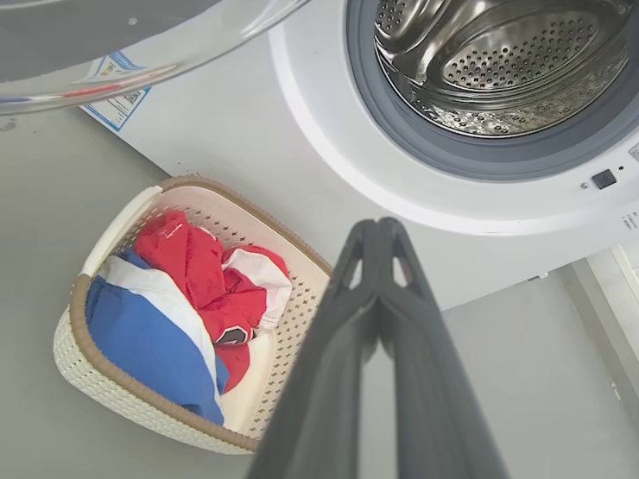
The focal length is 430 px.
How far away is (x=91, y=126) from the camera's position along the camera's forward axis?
618 mm

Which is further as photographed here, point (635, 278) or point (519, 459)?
point (635, 278)

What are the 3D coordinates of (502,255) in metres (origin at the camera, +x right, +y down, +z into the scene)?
(0.254, 0.023, 0.565)

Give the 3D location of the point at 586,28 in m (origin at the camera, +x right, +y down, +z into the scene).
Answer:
(0.463, -0.371, 0.643)

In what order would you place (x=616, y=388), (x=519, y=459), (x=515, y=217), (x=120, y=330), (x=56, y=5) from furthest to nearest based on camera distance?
(x=616, y=388) > (x=519, y=459) > (x=515, y=217) > (x=120, y=330) > (x=56, y=5)

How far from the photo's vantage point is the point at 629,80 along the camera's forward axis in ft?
1.254

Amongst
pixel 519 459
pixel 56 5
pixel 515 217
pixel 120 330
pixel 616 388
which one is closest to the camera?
pixel 56 5

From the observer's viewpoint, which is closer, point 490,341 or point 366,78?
point 366,78

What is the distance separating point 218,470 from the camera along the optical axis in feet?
1.802

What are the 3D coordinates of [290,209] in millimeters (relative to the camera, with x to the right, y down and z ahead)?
(-40, -43, 610)

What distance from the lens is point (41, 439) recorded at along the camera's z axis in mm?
463

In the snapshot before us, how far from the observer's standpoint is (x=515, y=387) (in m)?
1.053

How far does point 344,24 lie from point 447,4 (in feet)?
1.278

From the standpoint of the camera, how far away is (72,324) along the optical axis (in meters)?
0.372

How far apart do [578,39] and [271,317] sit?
27.54 inches

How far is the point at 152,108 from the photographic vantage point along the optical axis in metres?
0.552

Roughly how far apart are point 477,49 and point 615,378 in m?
1.516

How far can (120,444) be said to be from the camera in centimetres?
50.0

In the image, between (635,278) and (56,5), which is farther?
(635,278)

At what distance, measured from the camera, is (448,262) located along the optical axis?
60.4cm

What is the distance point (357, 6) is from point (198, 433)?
43.5 centimetres

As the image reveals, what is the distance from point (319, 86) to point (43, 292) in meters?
0.370

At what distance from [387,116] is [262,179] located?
195 mm
